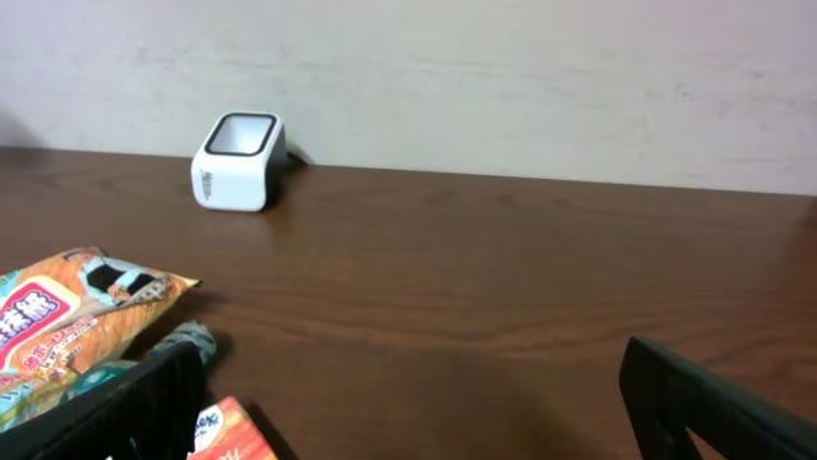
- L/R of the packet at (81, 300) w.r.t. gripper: Left
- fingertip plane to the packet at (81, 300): 6.4 inches
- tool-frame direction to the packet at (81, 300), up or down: Down
